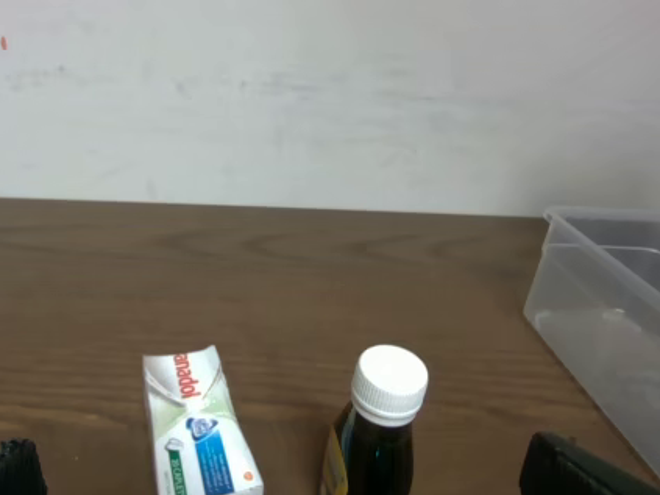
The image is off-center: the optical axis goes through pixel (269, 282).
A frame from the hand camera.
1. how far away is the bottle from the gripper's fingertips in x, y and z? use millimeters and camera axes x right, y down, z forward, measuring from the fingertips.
(42, 54, 125)
